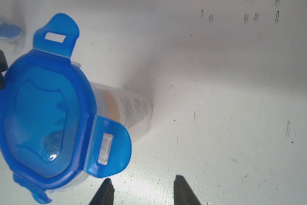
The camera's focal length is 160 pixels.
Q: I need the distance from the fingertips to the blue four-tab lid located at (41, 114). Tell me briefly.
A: 76 millimetres from the fingertips.
